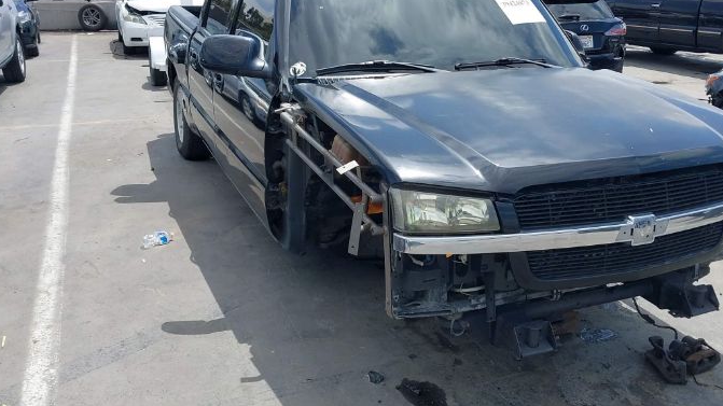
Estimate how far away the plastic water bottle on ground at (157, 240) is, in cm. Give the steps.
Edges: (142, 243), (172, 236)
Actual size ≈ 22.2 cm
Size in the image = √((172 - 142)² + (243 - 236)²) = 31 px
Focal length ≈ 700 px
Distance = focal length · actual size / size in the image = 700 · 22.2 / 31 = 501.3 cm
